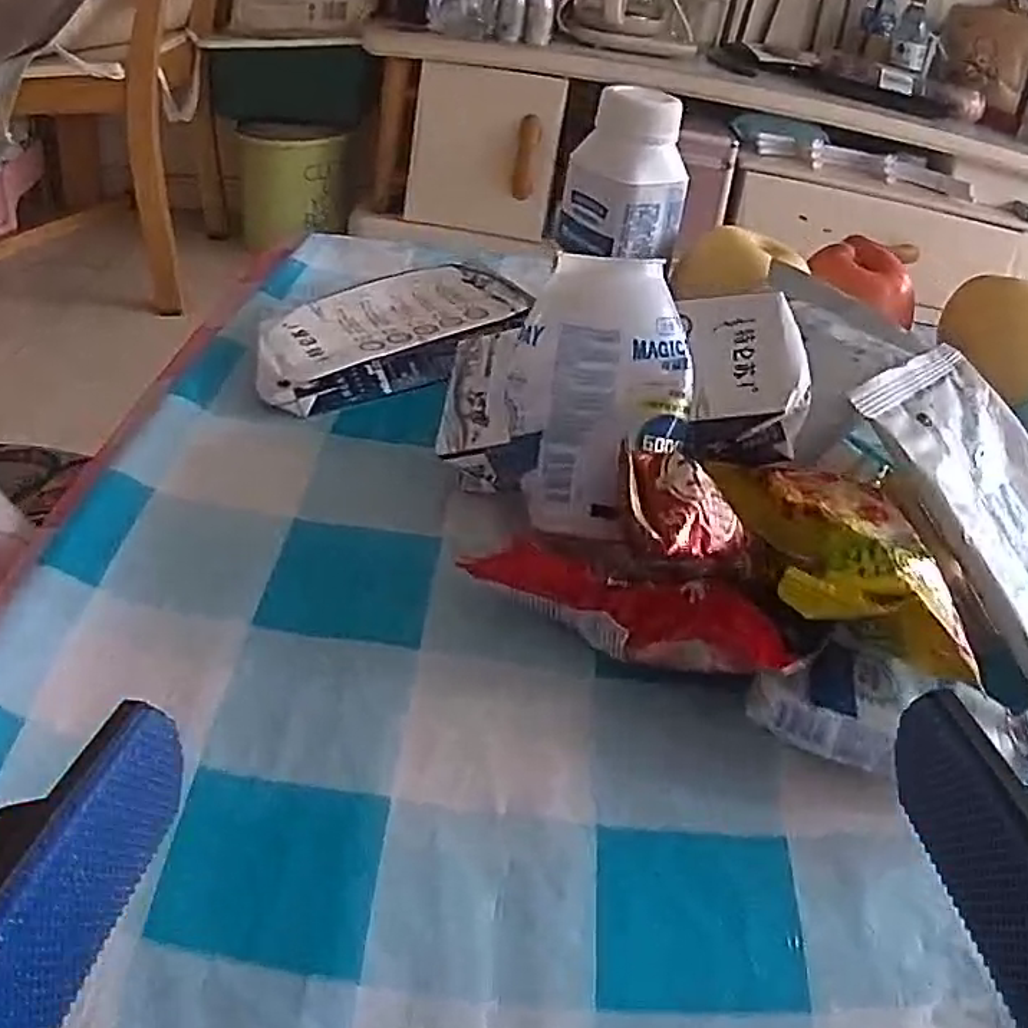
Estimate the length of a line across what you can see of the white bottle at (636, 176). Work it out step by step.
Actual size ≈ 5.8 cm
Edge pixels: (569, 162), (687, 187)
Size in pixels = √((687 - 569)² + (187 - 162)²) = 121 px
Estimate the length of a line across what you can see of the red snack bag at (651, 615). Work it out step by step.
Actual size ≈ 10.1 cm
Edge pixels: (470, 574), (790, 648)
Size in pixels = √((790 - 470)² + (648 - 574)²) = 328 px
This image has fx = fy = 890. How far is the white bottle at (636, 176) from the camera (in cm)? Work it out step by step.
Distance = focal length · actual size / size in pixels = 890 · 5.8 / 121 = 42.7 cm
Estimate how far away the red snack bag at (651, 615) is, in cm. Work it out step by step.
Distance = focal length · actual size / size in pixels = 890 · 10.1 / 328 = 27.4 cm
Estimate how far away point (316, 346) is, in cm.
38.1
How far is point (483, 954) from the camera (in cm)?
19.2
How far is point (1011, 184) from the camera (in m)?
1.45
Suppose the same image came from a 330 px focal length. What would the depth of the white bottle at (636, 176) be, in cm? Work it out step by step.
Distance = focal length · actual size / size in pixels = 330 · 5.8 / 121 = 15.8 cm
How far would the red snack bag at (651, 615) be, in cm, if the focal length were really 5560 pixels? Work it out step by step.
Distance = focal length · actual size / size in pixels = 5560 · 10.1 / 328 = 171.2 cm
